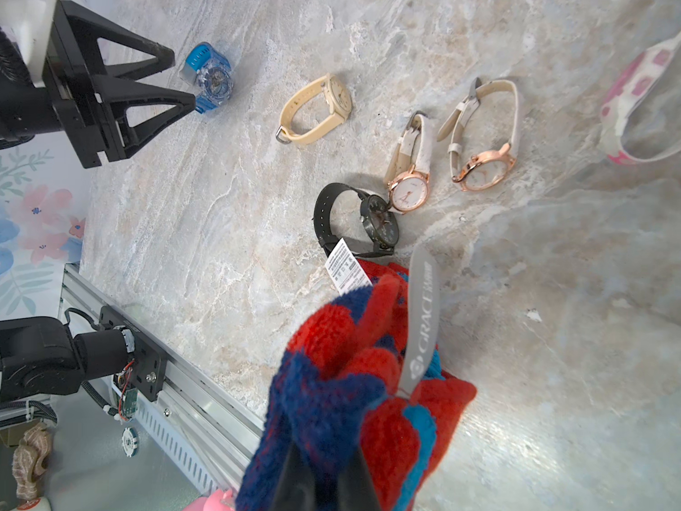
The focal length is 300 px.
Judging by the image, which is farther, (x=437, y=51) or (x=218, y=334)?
(x=218, y=334)

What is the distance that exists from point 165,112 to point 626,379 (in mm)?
383

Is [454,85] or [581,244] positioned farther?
[454,85]

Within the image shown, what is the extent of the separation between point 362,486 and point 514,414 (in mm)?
183

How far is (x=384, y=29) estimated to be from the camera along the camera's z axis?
260 mm

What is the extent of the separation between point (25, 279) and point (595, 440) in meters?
0.862

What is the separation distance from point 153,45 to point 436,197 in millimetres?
278

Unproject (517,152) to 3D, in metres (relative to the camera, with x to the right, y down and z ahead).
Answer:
(0.114, -0.061, 0.198)

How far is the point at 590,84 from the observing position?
0.187 m

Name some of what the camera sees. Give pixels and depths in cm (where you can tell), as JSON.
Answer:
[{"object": "pink-patterned band", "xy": [678, 84]}, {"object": "black watch", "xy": [371, 220], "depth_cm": 22.8}]

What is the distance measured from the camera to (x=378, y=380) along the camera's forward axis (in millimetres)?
78

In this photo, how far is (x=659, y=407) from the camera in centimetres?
16.6

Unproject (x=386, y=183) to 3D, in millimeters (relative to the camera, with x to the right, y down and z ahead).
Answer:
(37, -54, 249)

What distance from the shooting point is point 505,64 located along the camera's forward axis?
0.693 ft

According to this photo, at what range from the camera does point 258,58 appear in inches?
13.42

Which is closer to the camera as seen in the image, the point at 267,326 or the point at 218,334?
the point at 267,326

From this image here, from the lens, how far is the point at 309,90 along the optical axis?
11.37 inches

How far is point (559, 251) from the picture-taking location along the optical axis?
19.2cm
